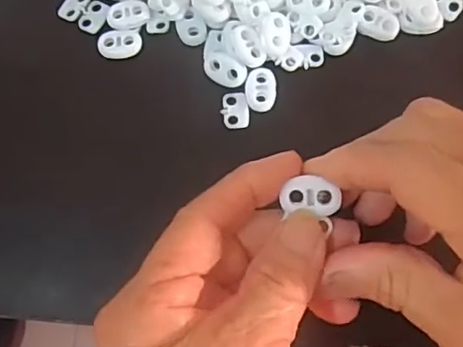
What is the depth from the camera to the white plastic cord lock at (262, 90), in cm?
28.2
